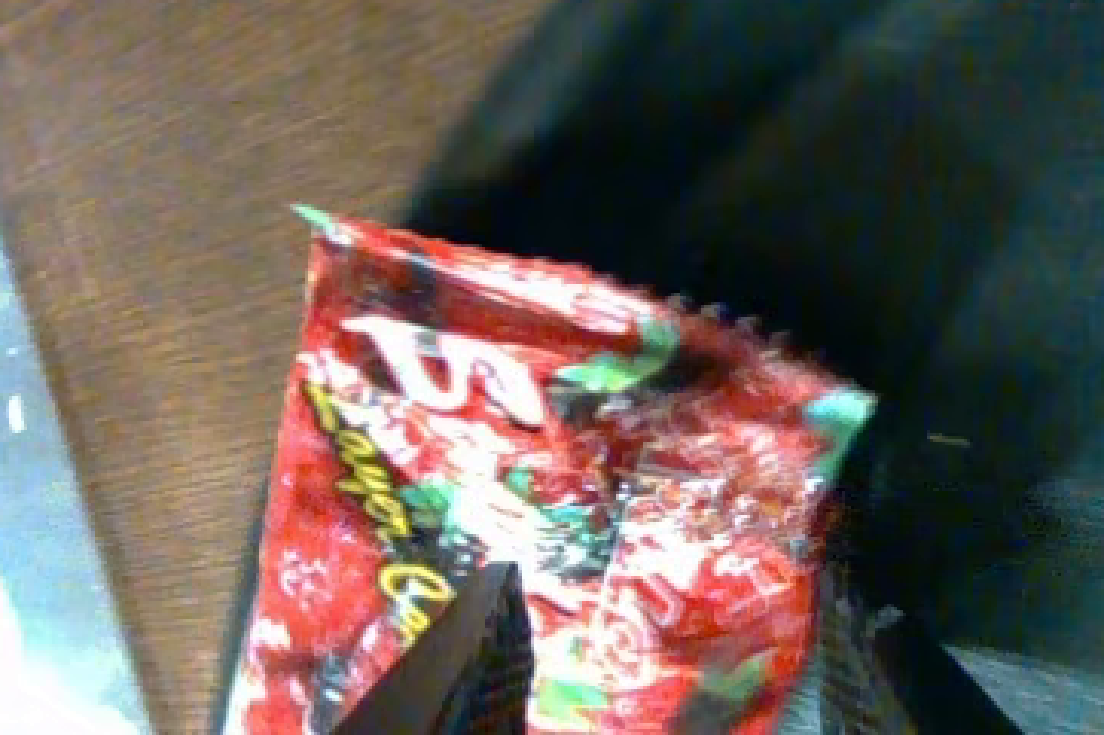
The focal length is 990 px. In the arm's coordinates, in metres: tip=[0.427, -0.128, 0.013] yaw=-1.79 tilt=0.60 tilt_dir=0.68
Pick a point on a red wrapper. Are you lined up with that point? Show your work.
Red wrapper: at (541, 425)
Spot straight below the gripper: (674, 611)
Offset right in the picture ~ -0.014 m
Offset up in the picture ~ 0.017 m
Picture right, in the arm's axes = (cos(yaw), sin(yaw)) = (cos(-1.79), sin(-1.79)) = (-0.217, -0.976)
Picture up, in the arm's axes = (-sin(yaw), cos(yaw)) = (0.976, -0.217)
Move = offset right * picture right + offset up * picture up = -0.014 * (-0.217, -0.976) + 0.017 * (0.976, -0.217) = (0.020, 0.010) m
Goal = tip + move = (0.427, -0.128) + (0.020, 0.010) = (0.447, -0.118) m
Distance to move = sqrt(0.020**2 + 0.010**2) = 0.022 m
Lined up (within 0.02 m)? 0.022 >= 0.02, so no
